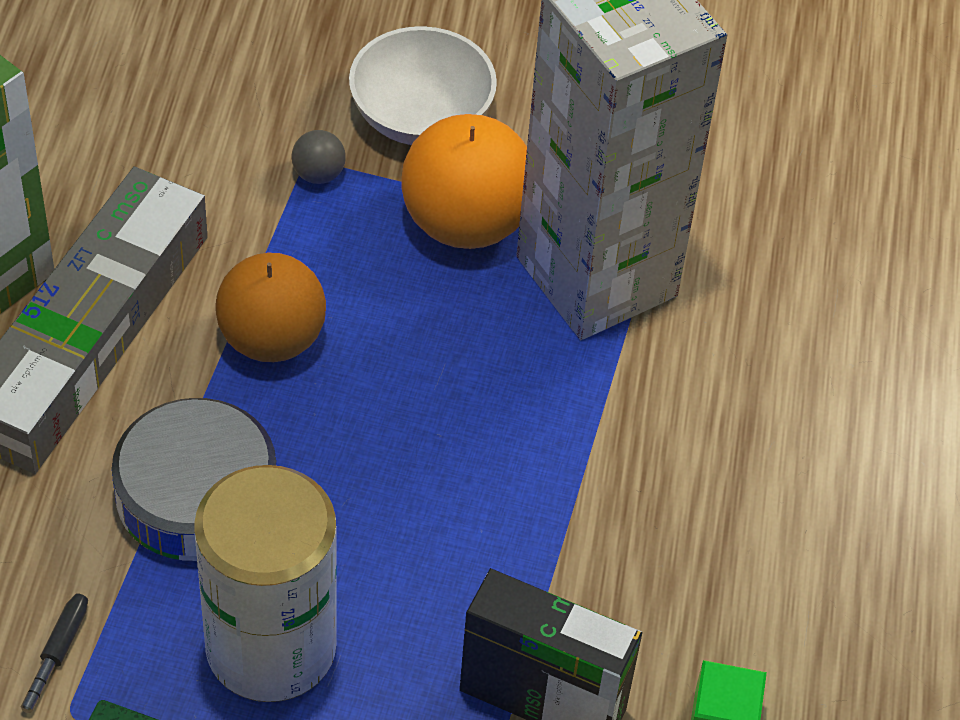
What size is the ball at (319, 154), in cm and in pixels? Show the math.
True size ~ 3.1 cm
Edges: (319, 130), (319, 183)
Size in the image = 183 - 130 = 53 px
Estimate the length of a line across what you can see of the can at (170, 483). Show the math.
True size ~ 8.7 cm
Edges: (129, 533), (235, 406)
Size in the image = sqrt((235 - 129)**2 + (533 - 406)**2) = 165 px
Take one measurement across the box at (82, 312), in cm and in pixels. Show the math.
True size ~ 5.7 cm
Edges: (43, 283), (128, 345)
Size in the image = sqrt((128 - 43)**2 + (345 - 283)**2) = 105 px
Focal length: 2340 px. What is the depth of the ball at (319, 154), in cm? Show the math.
Distance from the camera = focal length * true size / size in the image = 2340 * 3.1 / 53 = 136.9 cm
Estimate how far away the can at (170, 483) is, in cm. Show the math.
Distance from the camera = focal length * true size / size in the image = 2340 * 8.7 / 165 = 123.4 cm
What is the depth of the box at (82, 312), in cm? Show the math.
Distance from the camera = focal length * true size / size in the image = 2340 * 5.7 / 105 = 127.0 cm
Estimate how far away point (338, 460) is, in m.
1.26
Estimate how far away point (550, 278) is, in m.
1.32
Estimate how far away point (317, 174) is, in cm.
135.4
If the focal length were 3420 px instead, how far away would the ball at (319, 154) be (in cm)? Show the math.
Distance from the camera = focal length * true size / size in the image = 3420 * 3.1 / 53 = 200.0 cm
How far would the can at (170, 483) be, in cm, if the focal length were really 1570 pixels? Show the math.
Distance from the camera = focal length * true size / size in the image = 1570 * 8.7 / 165 = 82.8 cm
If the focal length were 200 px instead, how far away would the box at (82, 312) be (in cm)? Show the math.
Distance from the camera = focal length * true size / size in the image = 200 * 5.7 / 105 = 10.9 cm
